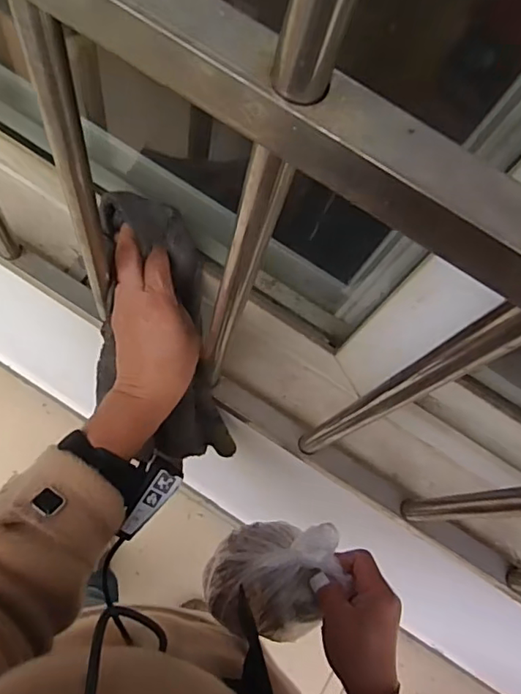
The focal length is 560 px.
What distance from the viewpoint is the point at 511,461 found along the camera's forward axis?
1.793ft

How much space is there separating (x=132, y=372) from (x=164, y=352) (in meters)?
0.032

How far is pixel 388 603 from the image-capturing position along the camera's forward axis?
459 mm

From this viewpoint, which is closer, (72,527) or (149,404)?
(72,527)

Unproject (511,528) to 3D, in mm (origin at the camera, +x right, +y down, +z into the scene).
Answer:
(244, 179, 554)

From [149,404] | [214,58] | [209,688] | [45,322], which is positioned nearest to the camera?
[214,58]

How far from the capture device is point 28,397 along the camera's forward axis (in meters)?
1.344

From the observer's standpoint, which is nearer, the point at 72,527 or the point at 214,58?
the point at 214,58

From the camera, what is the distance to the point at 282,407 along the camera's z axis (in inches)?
22.27

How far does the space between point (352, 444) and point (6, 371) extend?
1083 mm

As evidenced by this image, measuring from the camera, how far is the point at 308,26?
0.545 ft

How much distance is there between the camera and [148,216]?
17.34 inches

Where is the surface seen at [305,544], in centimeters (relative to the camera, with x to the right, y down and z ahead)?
(4.0, 17.9, 49.6)

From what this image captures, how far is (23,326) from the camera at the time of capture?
4.444 ft

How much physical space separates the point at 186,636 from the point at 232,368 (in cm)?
24.8

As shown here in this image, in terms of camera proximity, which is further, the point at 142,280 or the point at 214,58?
the point at 142,280

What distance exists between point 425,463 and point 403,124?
1.439 ft

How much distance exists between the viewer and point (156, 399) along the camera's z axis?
0.446 m

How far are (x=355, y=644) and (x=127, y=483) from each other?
231 millimetres

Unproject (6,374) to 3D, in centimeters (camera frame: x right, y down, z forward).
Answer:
(-63.9, 6.9, 136.4)

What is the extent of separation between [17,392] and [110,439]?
1.040 meters

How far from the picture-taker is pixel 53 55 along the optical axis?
24.8 centimetres

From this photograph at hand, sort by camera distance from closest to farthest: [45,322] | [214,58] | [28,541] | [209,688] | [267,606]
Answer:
[214,58]
[209,688]
[28,541]
[267,606]
[45,322]
